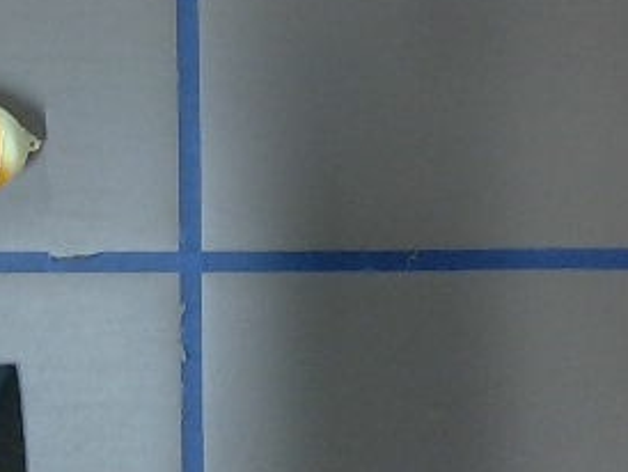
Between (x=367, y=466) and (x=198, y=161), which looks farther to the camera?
(x=367, y=466)

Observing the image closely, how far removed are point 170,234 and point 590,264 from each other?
0.190 meters

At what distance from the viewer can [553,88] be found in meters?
0.477

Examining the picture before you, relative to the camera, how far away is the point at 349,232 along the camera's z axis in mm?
488

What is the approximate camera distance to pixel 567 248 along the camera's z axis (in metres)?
0.492

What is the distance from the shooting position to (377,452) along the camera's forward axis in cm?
51.0

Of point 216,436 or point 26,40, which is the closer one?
point 26,40

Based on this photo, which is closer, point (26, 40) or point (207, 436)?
point (26, 40)

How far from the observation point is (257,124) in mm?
477

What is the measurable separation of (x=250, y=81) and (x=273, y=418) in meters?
0.156

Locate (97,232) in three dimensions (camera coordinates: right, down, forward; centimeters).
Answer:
(-9.8, -0.2, 48.5)

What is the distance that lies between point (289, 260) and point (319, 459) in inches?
3.75

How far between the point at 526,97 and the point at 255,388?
0.180 meters

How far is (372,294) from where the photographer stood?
494 millimetres

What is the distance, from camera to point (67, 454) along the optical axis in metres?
0.506

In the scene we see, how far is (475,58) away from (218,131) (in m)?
0.119

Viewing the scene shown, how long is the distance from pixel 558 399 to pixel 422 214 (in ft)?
0.351

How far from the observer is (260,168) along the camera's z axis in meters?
0.481

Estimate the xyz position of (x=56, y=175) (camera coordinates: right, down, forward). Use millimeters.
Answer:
(-116, -27, 478)

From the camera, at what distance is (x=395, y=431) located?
508 mm

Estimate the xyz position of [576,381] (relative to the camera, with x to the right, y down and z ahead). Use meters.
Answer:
(0.120, 0.066, 0.506)
